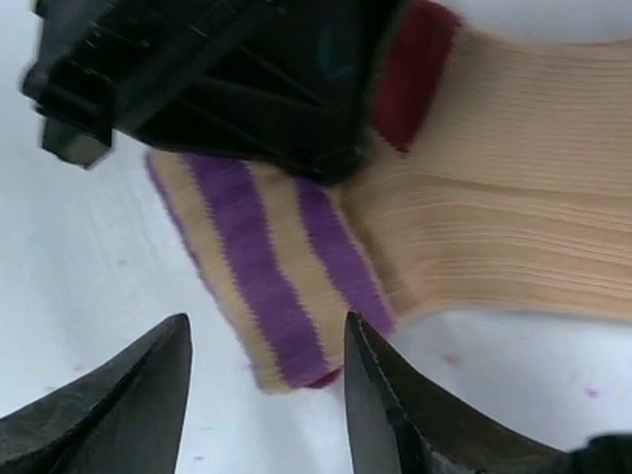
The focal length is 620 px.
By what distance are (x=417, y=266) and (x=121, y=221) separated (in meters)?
0.106

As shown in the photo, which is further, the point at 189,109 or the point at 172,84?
the point at 189,109

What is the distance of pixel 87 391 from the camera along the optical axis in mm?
96

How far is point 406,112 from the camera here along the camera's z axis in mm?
185

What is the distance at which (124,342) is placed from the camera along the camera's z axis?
0.219 metres

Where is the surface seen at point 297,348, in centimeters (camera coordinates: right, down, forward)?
(-0.5, 3.0, 16.3)

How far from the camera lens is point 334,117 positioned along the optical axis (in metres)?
0.159

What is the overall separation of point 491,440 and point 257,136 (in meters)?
0.105

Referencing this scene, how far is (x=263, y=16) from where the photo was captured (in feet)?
0.333

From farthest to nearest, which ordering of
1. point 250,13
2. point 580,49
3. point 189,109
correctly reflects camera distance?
point 580,49 → point 189,109 → point 250,13

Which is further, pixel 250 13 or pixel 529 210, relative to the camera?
pixel 529 210

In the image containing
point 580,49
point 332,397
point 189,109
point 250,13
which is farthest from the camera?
point 332,397

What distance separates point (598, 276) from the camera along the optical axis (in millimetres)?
186

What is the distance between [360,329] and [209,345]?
0.305ft

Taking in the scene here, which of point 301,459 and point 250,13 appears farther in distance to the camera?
point 301,459

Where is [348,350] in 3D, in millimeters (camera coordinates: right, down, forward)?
(7, 26, 140)

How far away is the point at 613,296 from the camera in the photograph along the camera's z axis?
185mm

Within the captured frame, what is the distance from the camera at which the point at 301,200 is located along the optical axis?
0.582ft

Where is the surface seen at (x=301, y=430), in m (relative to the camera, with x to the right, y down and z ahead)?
(-0.005, 0.065, 0.206)

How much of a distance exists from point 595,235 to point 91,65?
149 millimetres

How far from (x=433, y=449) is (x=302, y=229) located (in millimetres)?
107

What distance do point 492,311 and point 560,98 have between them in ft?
0.215

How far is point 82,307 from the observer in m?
0.223
